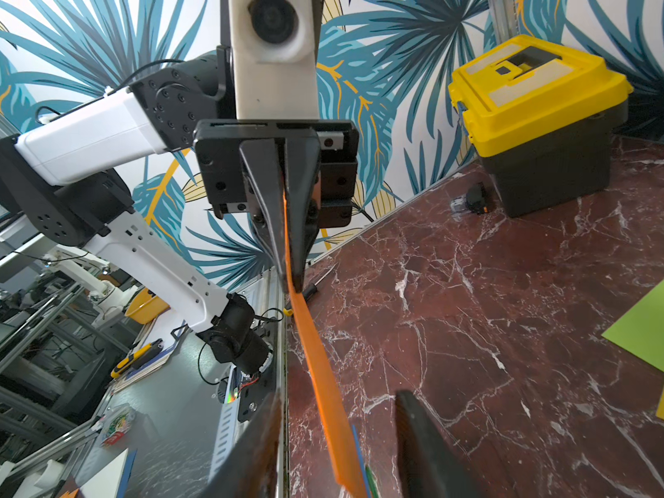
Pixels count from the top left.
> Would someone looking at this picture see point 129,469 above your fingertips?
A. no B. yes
A
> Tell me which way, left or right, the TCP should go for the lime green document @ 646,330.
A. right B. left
A
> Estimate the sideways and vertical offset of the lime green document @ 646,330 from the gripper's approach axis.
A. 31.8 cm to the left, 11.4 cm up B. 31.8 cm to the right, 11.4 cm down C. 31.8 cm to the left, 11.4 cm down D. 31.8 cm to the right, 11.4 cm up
B
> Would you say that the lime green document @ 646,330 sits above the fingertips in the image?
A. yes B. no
A
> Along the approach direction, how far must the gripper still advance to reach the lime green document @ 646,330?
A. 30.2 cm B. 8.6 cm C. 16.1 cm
C
